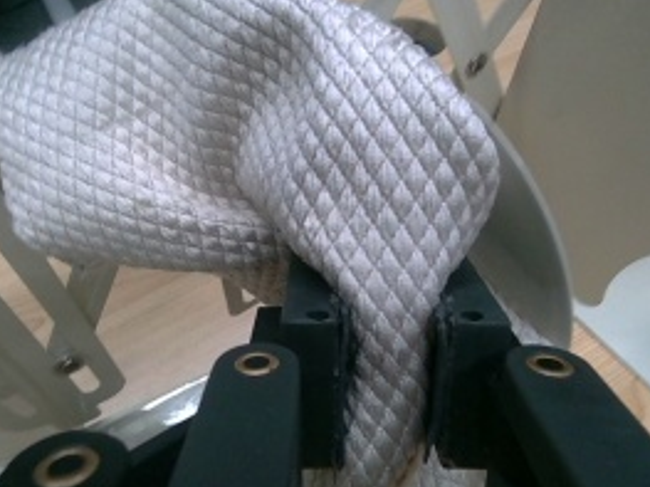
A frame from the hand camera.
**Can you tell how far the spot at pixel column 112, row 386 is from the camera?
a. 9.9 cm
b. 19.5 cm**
b

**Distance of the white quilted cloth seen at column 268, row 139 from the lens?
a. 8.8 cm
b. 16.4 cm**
a

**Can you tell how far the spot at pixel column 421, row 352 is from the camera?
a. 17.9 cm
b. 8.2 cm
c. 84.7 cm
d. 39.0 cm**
b

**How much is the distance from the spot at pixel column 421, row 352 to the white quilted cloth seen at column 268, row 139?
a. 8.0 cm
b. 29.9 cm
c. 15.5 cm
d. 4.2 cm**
d

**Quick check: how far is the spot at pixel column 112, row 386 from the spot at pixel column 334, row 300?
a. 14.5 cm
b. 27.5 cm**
a

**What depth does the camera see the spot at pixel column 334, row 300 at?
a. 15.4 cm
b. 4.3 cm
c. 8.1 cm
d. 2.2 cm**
c

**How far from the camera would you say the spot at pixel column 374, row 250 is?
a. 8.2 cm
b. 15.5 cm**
a

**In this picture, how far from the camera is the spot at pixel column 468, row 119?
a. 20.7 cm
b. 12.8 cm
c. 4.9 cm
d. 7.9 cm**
d

